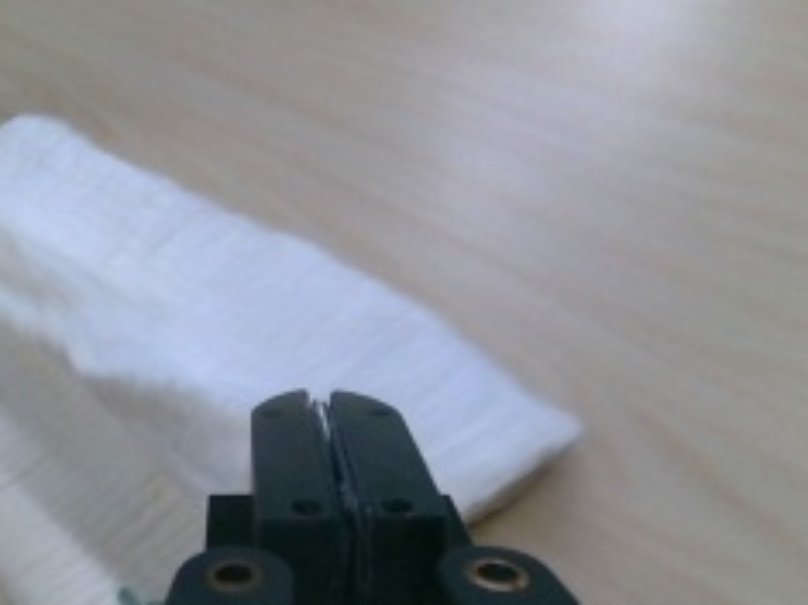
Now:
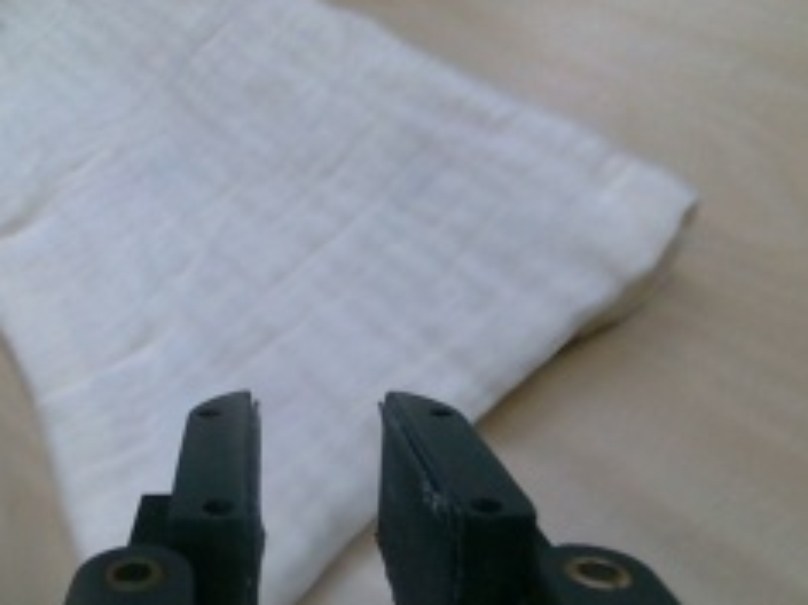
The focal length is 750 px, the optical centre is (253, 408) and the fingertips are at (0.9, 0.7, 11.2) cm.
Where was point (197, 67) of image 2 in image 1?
[158, 265]
